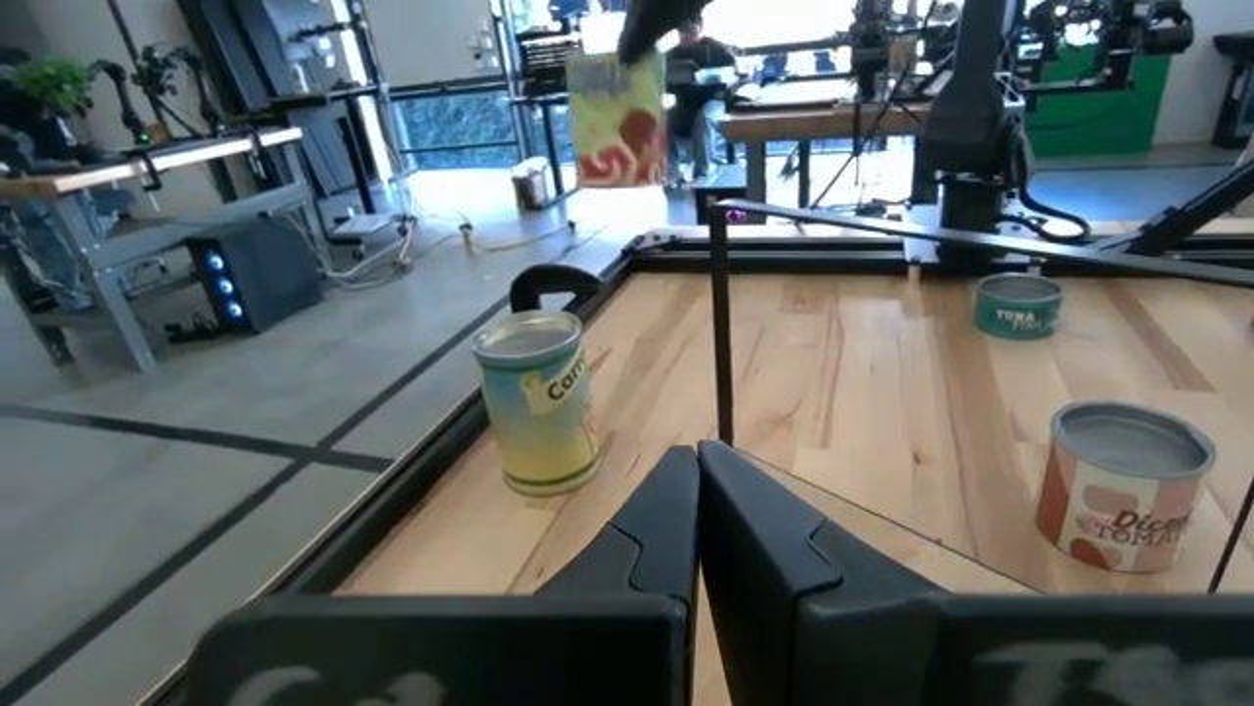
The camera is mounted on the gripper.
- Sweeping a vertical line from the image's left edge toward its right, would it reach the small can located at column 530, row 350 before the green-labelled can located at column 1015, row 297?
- yes
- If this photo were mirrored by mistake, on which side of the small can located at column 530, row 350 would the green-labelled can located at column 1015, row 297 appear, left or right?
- left
